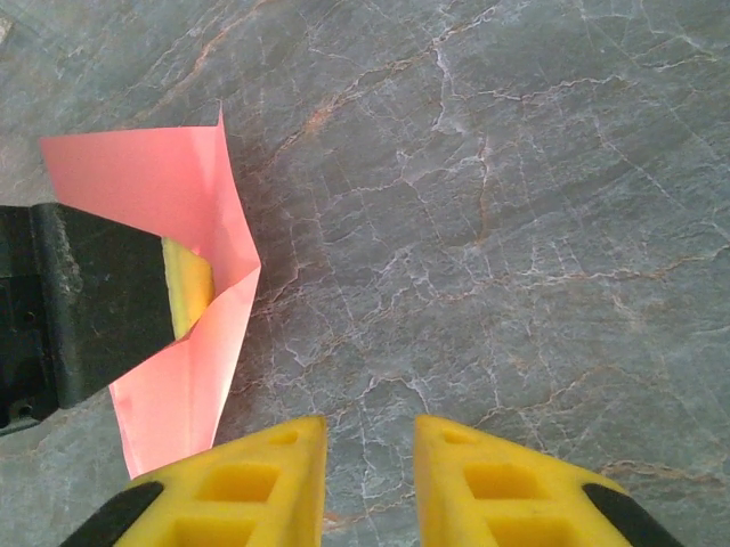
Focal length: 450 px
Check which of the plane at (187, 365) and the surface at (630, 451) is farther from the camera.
The plane at (187, 365).

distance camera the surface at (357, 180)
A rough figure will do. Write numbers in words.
Nineteen centimetres.

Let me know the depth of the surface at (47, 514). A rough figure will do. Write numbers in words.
Twenty-two centimetres.

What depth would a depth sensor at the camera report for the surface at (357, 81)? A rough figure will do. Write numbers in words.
Twenty centimetres.

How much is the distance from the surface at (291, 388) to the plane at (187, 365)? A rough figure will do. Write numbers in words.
Five centimetres.

